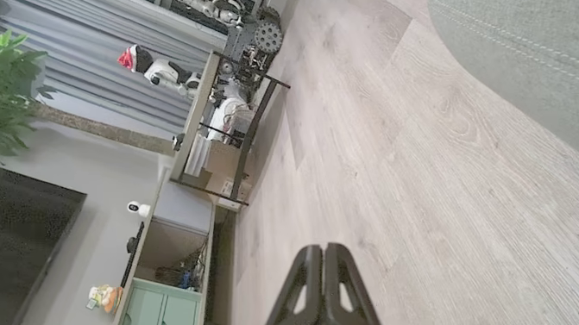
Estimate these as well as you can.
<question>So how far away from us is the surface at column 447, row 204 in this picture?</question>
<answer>80.3 cm</answer>
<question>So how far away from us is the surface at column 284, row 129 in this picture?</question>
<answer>226.1 cm</answer>
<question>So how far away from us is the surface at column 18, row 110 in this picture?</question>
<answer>287.7 cm</answer>
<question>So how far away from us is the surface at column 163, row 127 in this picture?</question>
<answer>373.6 cm</answer>
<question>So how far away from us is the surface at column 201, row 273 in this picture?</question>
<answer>217.0 cm</answer>
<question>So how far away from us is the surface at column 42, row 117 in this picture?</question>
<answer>292.6 cm</answer>
